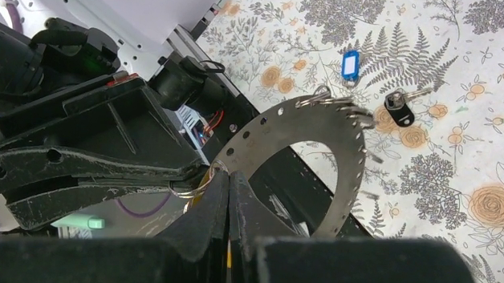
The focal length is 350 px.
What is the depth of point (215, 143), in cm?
61.3
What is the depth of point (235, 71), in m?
0.651
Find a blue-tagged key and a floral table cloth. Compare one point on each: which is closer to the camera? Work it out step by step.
Blue-tagged key: at (350, 58), depth ≈ 49.2 cm
Floral table cloth: at (454, 26), depth ≈ 41.7 cm
Comparison: 41.7 < 49.2
Answer: floral table cloth
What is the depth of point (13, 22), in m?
0.353
